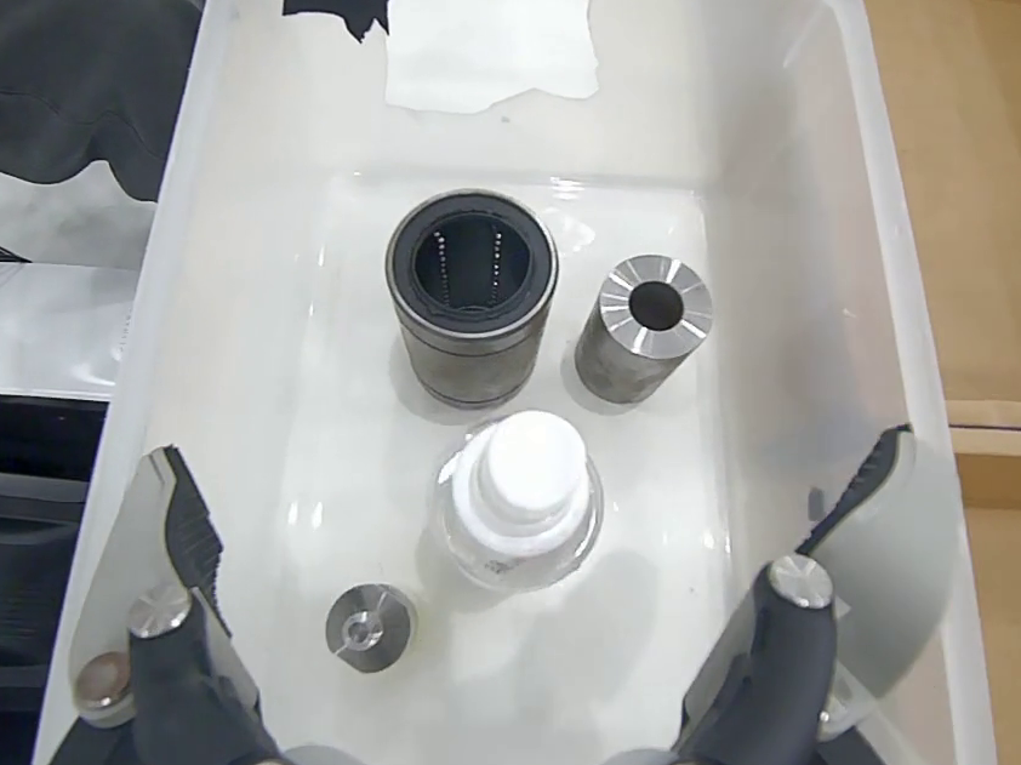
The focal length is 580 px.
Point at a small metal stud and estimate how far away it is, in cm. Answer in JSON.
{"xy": [372, 628], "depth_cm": 16.0}
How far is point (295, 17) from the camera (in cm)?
18.7
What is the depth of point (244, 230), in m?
0.188
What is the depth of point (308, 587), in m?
0.210
